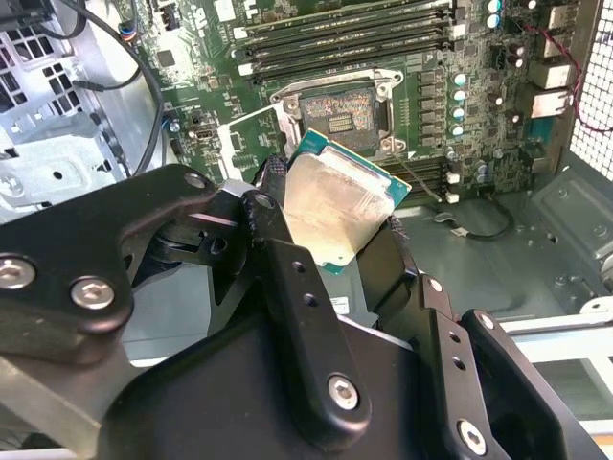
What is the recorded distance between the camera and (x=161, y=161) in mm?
345

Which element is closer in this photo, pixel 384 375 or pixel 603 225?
pixel 384 375

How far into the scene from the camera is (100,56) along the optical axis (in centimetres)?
29.3

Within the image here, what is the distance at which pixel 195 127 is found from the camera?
31.1cm

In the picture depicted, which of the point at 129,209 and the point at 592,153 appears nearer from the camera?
the point at 129,209

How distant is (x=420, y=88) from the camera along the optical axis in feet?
0.944

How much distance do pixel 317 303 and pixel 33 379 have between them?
0.049 m

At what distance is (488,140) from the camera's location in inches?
12.33

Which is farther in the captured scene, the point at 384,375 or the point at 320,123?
the point at 320,123

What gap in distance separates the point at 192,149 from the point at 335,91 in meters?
0.130

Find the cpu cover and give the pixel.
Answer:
(239,139)

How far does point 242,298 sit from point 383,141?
9.77 inches

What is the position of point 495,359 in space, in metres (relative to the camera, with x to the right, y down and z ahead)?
(0.050, 0.034, 0.098)

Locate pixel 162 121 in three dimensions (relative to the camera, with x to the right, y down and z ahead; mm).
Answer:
(-114, -86, 304)

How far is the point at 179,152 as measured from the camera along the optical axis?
322 mm

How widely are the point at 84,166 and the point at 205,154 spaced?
103mm

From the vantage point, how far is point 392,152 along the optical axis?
1.046 ft

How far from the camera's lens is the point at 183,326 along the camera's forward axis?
275 millimetres
